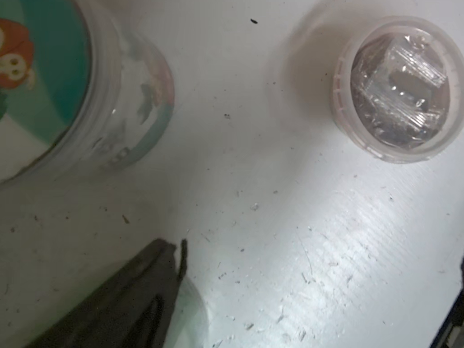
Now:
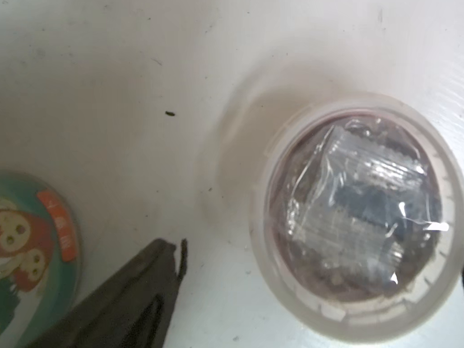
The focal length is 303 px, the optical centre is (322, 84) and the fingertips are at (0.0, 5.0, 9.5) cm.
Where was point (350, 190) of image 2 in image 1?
[399, 74]
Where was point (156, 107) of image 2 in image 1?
[244, 14]
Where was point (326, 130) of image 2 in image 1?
[388, 37]
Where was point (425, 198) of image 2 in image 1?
[441, 94]
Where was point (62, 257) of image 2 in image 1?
[168, 101]
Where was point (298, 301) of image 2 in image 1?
[355, 137]
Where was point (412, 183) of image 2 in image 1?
[436, 82]
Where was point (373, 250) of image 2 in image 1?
[407, 114]
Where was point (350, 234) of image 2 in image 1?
[395, 100]
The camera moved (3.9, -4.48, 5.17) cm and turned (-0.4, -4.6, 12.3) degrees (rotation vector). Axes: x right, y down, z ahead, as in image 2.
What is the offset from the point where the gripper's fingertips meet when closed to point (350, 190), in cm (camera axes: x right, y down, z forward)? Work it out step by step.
In image 1: (399, 74)
Lens distortion: small
Without the rotation = (399, 74) rotated by (0.4, 4.6, -12.3) degrees = (421, 52)
Parallax in y = 52 - 190 = -138 px
Pixels from centre = 52 - 84 = -32 px
Depth = (focal length * move down - pixels from centre * move ahead) / parallax = (303 * (-4.48) - (-32) * 5.17) / (-138) = (-1357.44 - (-165.44)) / (-138) = -1192 / (-138) = 8.6 cm
Right of the camera ≈ 0.8 cm
Down from the camera ≈ 2.8 cm
Offset = (right, down, depth) - fingertips = (0.8, 2.8, 8.6) - (0.0, 5.0, 9.5) = (0.8, -2.2, -0.9) cm
Between the fingers? no
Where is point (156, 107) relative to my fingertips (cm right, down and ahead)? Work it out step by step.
In image 1: (244, 14)
Lens distortion: small
Without the rotation = (244, 14) rotated by (0.4, 4.6, -12.3) degrees = (256, 28)
Parallax in x = 256 - 156 = 100 px
Pixels from centre = 256 - 322 = -66 px
Depth = (focal length * move right - pixels from centre * move ahead) / parallax = (303 * 3.9 - (-66) * 5.17) / 100 = (1181.7 - (-341.22)) / 100 = 1522.92 / 100 = 15.2 cm
Right of the camera = (x - centre x) * depth / focal length = (156 - 322) * 15.2 / 303 = -8.3 cm
Down from the camera = (y - centre y) * depth / focal length = (107 - 84) * 15.2 / 303 = 1.2 cm
Offset = (right, down, depth) - fingertips = (-8.3, 1.2, 15.2) - (0.0, 5.0, 9.5) = (-8.3, -3.8, 5.7) cm
Between the fingers? no
